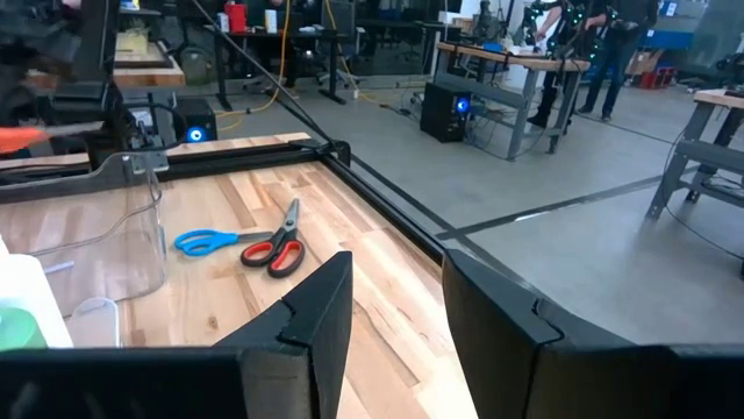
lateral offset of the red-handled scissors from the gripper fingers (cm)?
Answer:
13.7 cm to the left
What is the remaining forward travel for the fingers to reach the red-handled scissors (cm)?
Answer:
approximately 33.3 cm
